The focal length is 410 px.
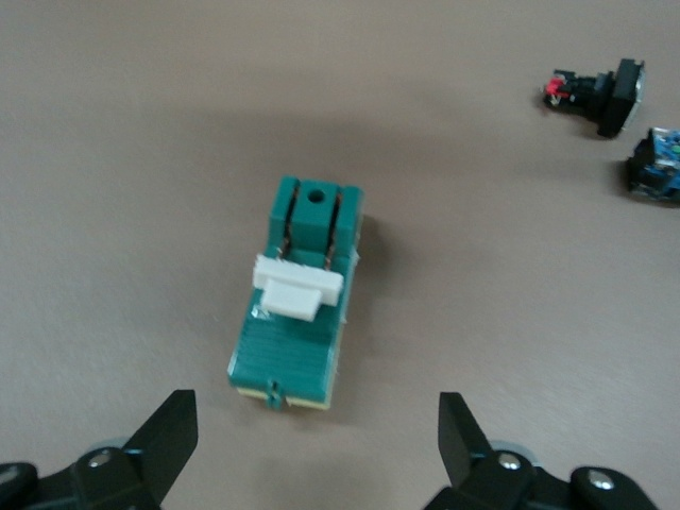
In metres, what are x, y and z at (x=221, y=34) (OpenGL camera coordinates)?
(-0.106, 0.196, -0.355)

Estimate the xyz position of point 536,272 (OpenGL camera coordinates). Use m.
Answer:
(0.113, -0.008, -0.241)

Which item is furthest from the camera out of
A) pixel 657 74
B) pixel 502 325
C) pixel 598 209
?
pixel 657 74

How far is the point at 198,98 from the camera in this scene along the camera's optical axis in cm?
31.1

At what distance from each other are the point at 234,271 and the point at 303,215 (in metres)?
0.06

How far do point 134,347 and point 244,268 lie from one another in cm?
7.0

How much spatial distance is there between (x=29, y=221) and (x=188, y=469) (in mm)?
180

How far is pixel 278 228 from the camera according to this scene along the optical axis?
0.654 feet

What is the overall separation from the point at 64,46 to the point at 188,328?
288 millimetres

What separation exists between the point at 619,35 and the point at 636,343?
312 millimetres

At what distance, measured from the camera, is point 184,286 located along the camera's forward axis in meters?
0.23

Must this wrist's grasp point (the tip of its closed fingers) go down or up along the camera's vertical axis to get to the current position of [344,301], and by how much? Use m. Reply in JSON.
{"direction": "up", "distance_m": 0.042}

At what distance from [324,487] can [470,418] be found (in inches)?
3.34

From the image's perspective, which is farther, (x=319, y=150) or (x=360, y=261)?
(x=319, y=150)

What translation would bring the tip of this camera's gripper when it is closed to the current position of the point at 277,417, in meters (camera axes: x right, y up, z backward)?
(-0.021, -0.012, -0.030)

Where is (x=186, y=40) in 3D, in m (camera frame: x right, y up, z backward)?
(-0.134, 0.187, -0.348)

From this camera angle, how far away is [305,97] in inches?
12.42

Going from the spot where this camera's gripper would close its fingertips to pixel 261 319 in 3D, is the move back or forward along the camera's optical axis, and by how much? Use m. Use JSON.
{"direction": "forward", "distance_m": 0.023}

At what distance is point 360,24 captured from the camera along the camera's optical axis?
14.61 inches

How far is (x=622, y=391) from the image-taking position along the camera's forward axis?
0.21 metres

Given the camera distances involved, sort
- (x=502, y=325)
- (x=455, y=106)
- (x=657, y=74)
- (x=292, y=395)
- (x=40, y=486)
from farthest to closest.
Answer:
1. (x=657, y=74)
2. (x=455, y=106)
3. (x=502, y=325)
4. (x=292, y=395)
5. (x=40, y=486)

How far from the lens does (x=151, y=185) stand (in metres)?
0.27

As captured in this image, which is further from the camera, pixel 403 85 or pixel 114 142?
pixel 403 85

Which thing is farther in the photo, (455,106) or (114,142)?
(455,106)

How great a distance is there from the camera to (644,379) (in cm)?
20.9

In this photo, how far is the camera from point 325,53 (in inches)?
13.61

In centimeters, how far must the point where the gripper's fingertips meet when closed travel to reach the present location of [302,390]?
1.3
